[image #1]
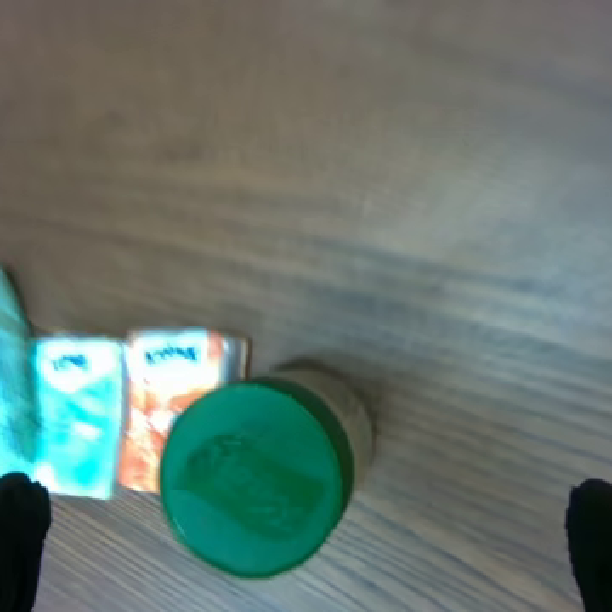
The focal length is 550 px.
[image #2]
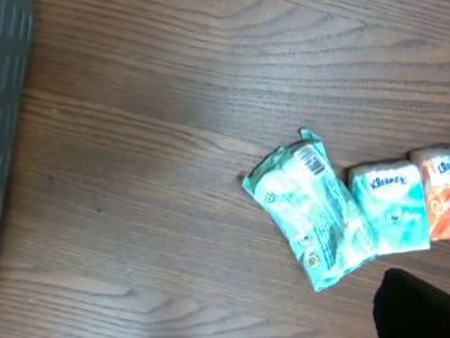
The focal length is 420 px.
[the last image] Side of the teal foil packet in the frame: right.
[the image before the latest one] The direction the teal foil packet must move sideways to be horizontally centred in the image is right.
